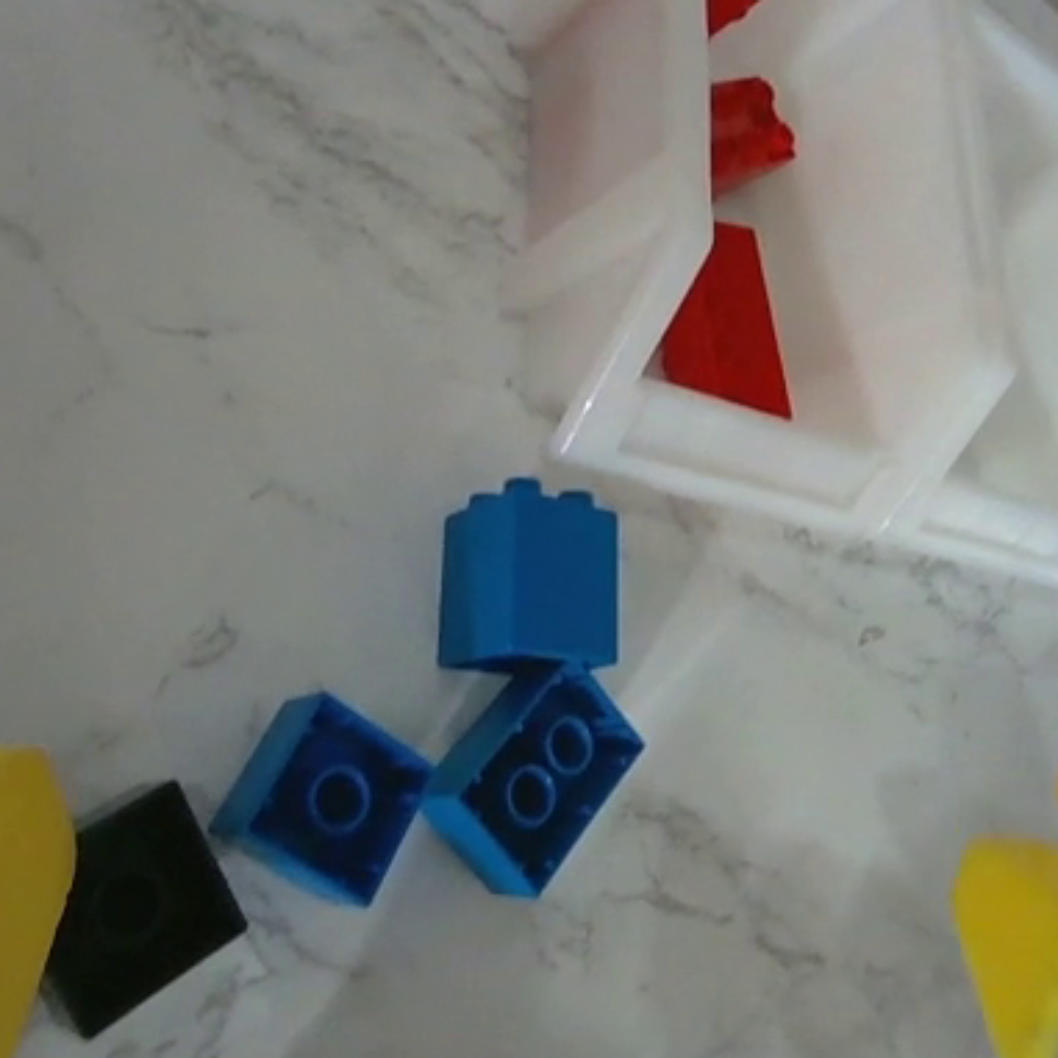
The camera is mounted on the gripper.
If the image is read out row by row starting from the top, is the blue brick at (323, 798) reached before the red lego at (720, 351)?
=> No
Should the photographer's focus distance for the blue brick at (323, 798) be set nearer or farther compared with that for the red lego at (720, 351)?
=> Nearer
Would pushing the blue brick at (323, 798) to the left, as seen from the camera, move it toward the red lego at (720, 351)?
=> No
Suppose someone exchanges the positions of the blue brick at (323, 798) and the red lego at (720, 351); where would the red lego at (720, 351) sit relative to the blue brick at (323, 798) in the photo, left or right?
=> Left
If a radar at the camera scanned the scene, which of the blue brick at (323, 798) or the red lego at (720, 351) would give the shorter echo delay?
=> The blue brick
